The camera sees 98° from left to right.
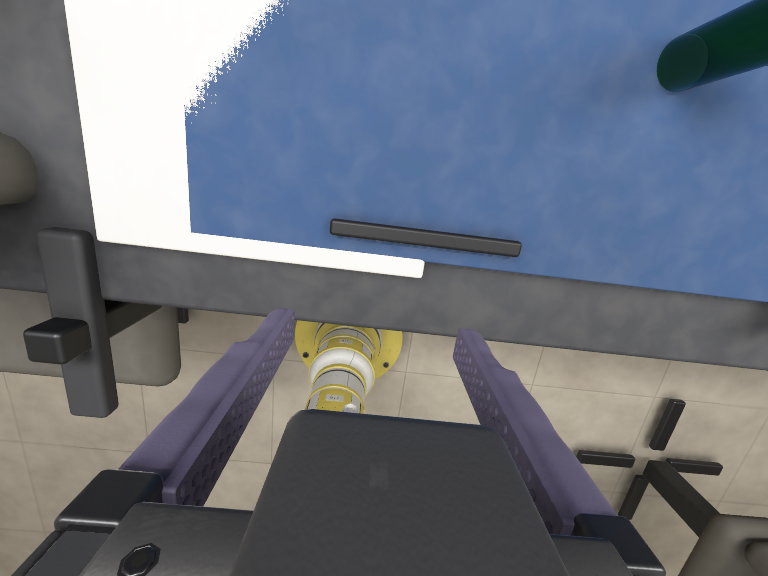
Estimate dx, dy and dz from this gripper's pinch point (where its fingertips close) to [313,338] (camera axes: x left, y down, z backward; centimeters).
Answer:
(27.0, 17.3, -112.4)

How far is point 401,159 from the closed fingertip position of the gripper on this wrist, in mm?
319

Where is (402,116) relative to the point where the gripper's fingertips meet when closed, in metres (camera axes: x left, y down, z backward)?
(-0.027, -0.235, -0.242)

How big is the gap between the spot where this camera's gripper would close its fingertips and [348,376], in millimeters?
793

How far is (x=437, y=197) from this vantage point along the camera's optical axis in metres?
0.439

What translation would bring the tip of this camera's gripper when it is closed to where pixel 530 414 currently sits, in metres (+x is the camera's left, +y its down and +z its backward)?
(-0.050, 0.017, 0.063)

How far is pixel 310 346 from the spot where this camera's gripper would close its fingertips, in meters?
1.187

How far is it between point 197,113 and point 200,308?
266 mm

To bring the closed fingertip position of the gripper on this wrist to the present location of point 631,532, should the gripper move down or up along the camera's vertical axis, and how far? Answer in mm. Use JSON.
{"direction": "down", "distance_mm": 27}

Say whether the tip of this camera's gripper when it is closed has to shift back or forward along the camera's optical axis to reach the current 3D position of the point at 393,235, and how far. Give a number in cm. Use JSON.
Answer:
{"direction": "forward", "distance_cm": 27.3}

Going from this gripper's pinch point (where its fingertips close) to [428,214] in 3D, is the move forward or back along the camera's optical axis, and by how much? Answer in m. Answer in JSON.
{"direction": "forward", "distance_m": 0.279}

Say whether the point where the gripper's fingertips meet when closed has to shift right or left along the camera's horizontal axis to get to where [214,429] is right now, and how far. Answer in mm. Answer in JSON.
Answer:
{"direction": "left", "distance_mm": 39}

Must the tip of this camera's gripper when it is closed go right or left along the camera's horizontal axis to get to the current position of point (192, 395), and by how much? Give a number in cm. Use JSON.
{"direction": "left", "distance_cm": 5.0}

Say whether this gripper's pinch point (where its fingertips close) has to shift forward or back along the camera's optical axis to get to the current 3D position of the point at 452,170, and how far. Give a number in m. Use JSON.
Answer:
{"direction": "forward", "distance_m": 0.262}

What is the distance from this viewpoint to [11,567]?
1713 millimetres

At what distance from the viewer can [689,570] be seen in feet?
3.397

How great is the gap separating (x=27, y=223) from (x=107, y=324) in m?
0.168

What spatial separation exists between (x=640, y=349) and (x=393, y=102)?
1.737 feet

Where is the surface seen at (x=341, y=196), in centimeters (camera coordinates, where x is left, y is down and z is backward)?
(5.6, -12.0, -43.7)

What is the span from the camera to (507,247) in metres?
0.447
